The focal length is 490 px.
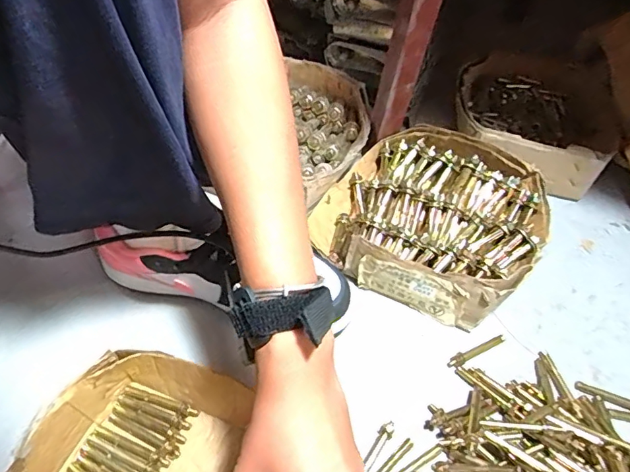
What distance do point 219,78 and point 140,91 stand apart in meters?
0.055

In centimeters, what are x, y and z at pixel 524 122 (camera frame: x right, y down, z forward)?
(28.4, -15.3, 65.7)

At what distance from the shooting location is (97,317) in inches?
18.72

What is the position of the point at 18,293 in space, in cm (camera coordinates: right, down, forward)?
(-29.2, 5.6, 47.8)

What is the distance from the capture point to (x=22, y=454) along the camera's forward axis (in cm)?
33.6

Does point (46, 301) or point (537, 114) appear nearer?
point (46, 301)

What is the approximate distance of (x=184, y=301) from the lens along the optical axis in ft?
1.591

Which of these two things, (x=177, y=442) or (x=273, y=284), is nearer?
(x=273, y=284)

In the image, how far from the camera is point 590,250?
0.573 metres

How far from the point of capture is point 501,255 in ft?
1.690

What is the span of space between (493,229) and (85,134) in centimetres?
40.8

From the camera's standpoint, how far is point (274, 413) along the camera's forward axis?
11.01 inches

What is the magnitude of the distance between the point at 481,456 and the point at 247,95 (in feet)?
1.137

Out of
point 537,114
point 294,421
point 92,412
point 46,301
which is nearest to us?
point 294,421

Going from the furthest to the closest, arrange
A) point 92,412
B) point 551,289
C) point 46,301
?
point 551,289
point 46,301
point 92,412

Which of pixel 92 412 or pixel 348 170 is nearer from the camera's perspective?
pixel 92 412

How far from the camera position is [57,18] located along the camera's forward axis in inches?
7.40

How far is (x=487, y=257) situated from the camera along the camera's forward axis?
0.516 metres

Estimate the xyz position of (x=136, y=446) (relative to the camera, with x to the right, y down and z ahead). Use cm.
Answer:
(-14.6, 17.2, 39.7)

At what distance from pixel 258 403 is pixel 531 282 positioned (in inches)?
14.54

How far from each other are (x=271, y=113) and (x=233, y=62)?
0.114 feet

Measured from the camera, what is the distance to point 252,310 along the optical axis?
28.0 cm

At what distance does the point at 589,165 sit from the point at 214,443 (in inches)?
20.05
